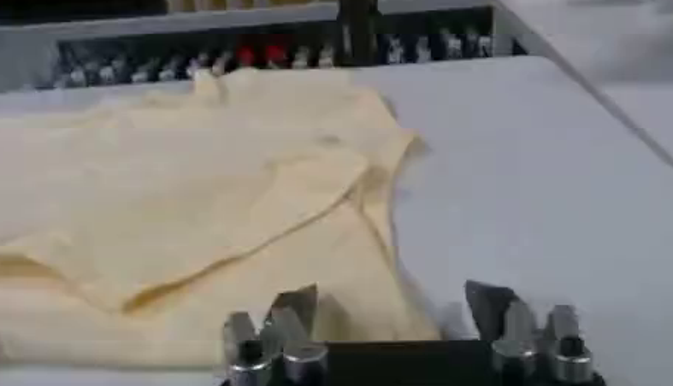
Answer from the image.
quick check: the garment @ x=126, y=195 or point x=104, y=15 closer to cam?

garment @ x=126, y=195

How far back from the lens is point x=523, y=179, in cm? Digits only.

32.3

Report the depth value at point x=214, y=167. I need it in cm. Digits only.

38.3

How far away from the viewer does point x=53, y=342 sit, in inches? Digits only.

9.6

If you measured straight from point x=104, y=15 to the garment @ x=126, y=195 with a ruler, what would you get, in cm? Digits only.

109.5

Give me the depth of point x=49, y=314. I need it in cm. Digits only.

26.0

